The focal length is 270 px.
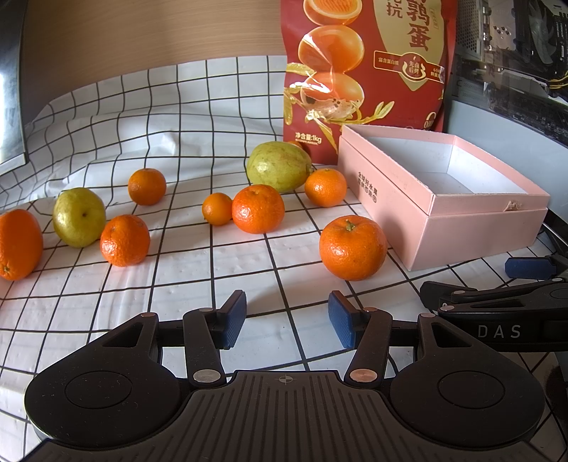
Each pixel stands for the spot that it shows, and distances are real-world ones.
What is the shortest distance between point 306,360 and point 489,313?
3.87 inches

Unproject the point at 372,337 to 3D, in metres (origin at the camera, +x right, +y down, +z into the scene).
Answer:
(0.028, 0.033, 0.078)

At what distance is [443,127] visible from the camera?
0.372 metres

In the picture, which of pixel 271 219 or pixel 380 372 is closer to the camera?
pixel 380 372

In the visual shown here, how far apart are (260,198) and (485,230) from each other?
197 mm

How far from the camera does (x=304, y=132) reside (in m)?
0.359

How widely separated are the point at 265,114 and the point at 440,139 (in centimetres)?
27.5

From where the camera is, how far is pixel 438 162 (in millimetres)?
348

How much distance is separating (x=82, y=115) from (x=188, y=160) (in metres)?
0.228

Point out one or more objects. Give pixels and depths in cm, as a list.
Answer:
- large green fruit [279,166]: 26.0 cm
- smaller green pear [78,216]: 19.0 cm
- empty pink box [461,227]: 17.2 cm
- tall red food bag [362,67]: 28.3 cm
- wooden wall [141,36]: 27.9 cm

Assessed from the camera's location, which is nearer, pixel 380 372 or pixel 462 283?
pixel 380 372

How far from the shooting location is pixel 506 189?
0.245m

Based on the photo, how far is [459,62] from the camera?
1.054ft

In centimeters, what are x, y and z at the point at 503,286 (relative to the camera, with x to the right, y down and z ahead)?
(19.0, 4.5, 16.9)

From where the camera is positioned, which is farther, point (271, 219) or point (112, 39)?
point (112, 39)

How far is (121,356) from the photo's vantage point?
60 mm

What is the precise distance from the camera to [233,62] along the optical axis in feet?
1.111

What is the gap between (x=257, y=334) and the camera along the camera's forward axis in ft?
0.493
